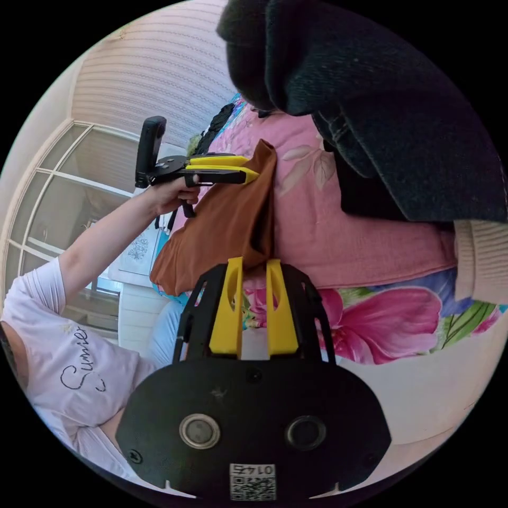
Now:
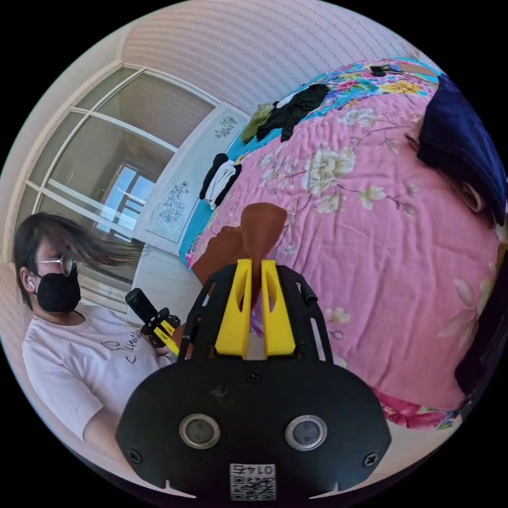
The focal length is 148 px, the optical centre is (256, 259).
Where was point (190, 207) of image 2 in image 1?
[154, 241]
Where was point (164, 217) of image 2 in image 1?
[132, 255]
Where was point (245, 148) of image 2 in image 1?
hidden
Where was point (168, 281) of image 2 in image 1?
[149, 315]
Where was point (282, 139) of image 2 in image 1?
hidden
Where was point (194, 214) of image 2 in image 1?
[158, 246]
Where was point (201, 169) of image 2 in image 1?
hidden
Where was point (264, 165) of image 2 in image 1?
hidden
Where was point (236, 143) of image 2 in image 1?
hidden
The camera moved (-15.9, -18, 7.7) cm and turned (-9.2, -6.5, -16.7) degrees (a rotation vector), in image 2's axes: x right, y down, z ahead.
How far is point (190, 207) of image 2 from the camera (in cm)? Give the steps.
In image 1: (154, 241)
Lens distortion: too large to triangulate
Estimated depth: about 124.3 cm
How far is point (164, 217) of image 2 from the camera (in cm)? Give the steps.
In image 1: (132, 255)
Lens distortion: too large to triangulate
Estimated depth: about 114.2 cm
